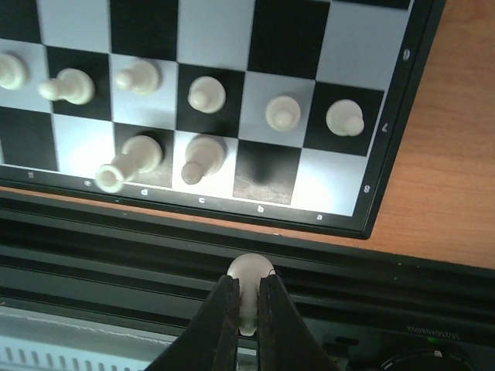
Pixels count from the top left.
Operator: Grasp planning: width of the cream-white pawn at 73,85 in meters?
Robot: About 0.022 m.
